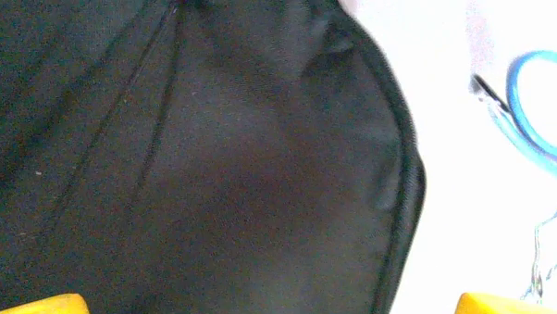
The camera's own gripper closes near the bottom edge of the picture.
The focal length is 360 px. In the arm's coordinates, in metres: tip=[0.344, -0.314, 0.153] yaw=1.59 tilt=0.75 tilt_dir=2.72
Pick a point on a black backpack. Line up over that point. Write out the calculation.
Black backpack: pixel (246, 187)
Going straight down, the gripper lands at: (202, 282)
Gap right in the picture ≈ 0.021 m
Gap up in the picture ≈ 0.049 m
Picture right, in the arm's axes = (cos(yaw), sin(yaw)) = (cos(1.59), sin(1.59)) = (-0.019, 1.000)
Picture up, in the arm's axes = (-sin(yaw), cos(yaw)) = (-1.000, -0.019)
Move = gap right * picture right + gap up * picture up = 0.021 * (-0.019, 1.000) + 0.049 * (-1.000, -0.019) = (-0.049, 0.020) m
Target = tip + move = (0.344, -0.314) + (-0.049, 0.020) = (0.295, -0.294) m
Length of the move = sqrt((-0.049)^2 + 0.020^2) = 0.053 m
Lined up already (within 0.02 m)? 0.053 >= 0.02, so no
